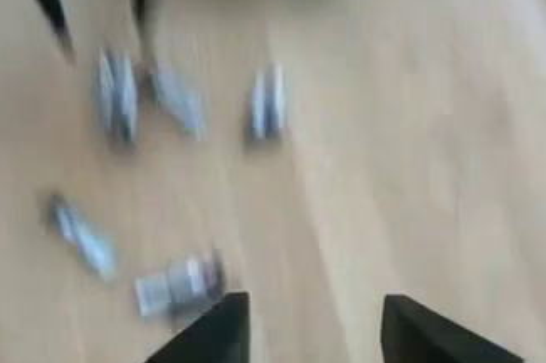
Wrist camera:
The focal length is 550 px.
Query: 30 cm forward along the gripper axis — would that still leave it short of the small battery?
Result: no
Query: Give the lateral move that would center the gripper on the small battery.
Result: left by 5.7 cm
